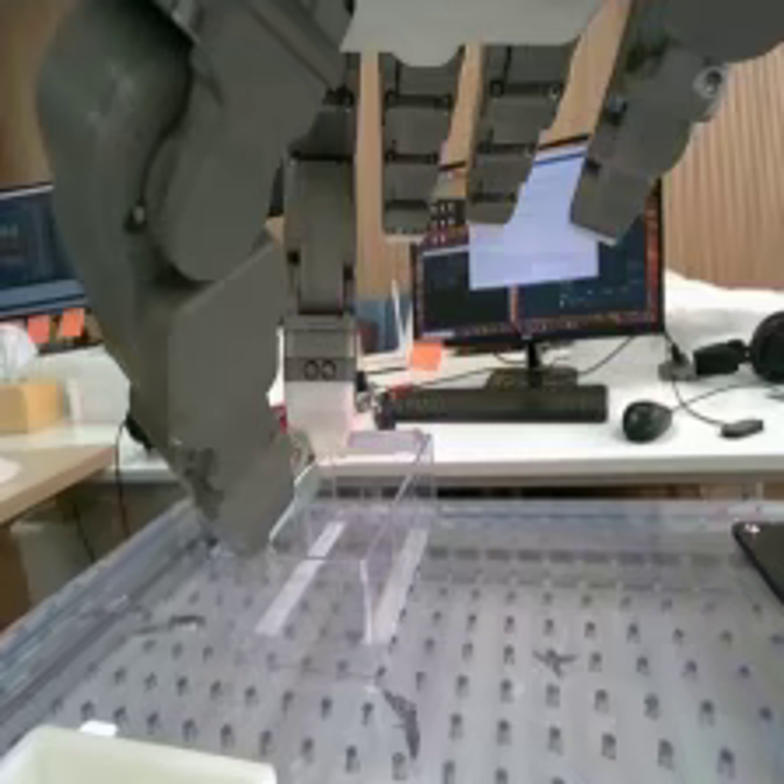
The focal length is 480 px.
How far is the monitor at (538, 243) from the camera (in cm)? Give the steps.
Actual size ≈ 50.5 cm
Edges: (421, 248), (659, 238)
Size in the image = √((659 − 421)² + (248 − 238)²) = 238 px
Depth = focal length × actual size ÷ size in the image = 480 × 50.5 ÷ 238 = 101.8 cm
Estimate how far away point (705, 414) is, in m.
0.79
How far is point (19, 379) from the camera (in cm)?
138.5
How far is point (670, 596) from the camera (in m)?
0.31
